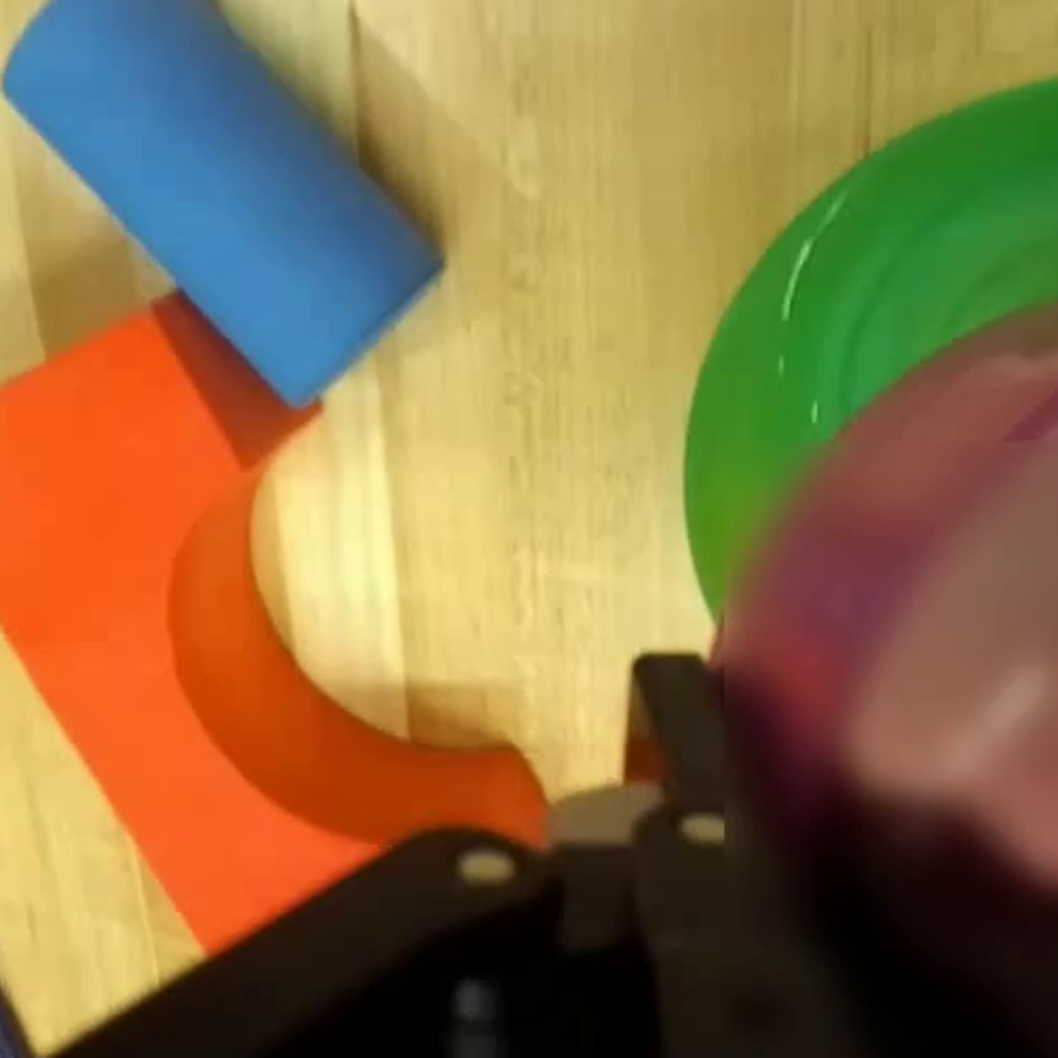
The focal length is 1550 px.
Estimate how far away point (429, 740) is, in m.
0.349
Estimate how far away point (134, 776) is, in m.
0.334
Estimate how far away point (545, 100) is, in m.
0.275
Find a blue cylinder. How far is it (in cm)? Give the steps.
Location: (140, 87)
Edge pixels: (137, 240), (290, 98)
Apparent size = √((290 - 137)² + (240 - 98)²) = 209 px
Physical size ≈ 3.7 cm
Depth = focal length · physical size / apparent size = 1550 · 3.7 / 209 = 27.4 cm
